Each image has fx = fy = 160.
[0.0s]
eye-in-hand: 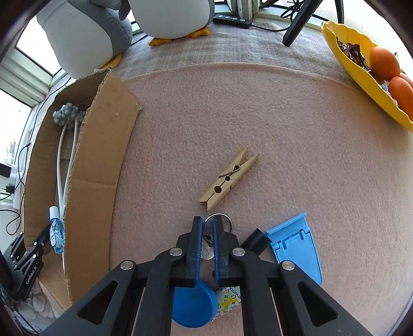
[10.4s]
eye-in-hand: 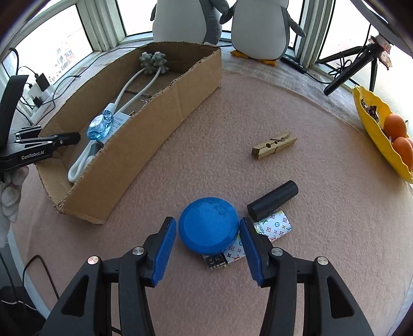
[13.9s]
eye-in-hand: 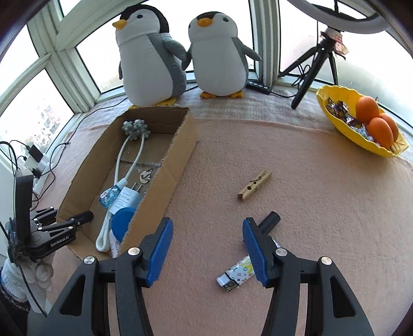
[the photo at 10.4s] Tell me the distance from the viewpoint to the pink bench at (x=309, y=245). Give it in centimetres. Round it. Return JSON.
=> {"result_cm": 13}
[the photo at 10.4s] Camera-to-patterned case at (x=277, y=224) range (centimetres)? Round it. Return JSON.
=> {"result_cm": 13}
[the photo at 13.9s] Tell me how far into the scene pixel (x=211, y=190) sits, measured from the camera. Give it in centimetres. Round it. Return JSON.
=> {"result_cm": 22}
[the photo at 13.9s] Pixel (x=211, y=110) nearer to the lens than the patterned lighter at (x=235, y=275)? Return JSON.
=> {"result": false}
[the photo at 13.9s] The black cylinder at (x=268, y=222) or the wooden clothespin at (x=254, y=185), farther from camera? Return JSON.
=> {"result": "wooden clothespin"}
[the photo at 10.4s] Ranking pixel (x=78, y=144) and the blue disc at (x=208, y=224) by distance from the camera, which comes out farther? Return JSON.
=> {"result": "pixel (x=78, y=144)"}
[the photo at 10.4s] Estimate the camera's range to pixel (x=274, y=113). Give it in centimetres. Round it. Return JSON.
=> {"result_cm": 19}
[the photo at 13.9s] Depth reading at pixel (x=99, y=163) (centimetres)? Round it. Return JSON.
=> {"result_cm": 25}
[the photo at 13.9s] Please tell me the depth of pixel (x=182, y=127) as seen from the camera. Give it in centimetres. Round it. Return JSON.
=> {"result_cm": 20}
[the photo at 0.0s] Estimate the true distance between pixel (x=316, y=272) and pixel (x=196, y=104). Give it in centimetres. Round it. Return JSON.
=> {"result_cm": 20}
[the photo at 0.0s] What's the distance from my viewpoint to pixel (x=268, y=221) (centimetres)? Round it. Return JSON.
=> {"result_cm": 12}
